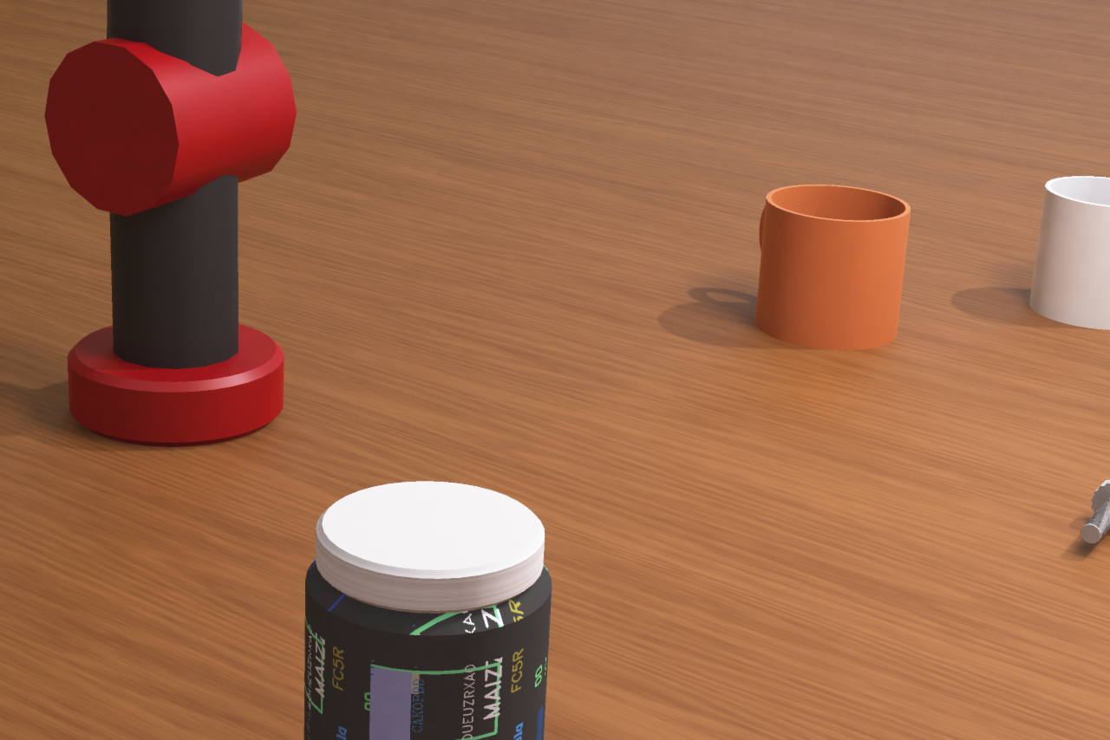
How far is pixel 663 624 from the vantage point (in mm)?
841

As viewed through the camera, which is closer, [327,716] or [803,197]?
[327,716]

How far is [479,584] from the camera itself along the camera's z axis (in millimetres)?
618

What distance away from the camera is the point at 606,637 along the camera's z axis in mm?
827

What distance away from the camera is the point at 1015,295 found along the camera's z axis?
132.6cm

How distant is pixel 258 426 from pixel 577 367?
0.209 meters

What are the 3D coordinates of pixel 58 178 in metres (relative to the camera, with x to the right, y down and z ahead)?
(-0.373, -0.145, 1.491)

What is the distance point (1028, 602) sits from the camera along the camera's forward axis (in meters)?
0.879

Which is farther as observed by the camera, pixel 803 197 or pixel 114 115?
pixel 803 197

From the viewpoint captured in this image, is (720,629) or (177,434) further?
(177,434)

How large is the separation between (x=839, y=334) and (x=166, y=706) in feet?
1.850

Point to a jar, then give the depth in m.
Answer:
[427, 617], 0.618 m

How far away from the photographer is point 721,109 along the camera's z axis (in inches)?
72.68

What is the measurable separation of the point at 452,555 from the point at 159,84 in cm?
39.7

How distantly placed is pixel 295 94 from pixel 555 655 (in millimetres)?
1096

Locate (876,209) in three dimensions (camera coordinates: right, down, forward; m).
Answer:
(0.202, -0.101, 1.244)

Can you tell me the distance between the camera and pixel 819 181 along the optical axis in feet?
5.248

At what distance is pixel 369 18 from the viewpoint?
2217 mm
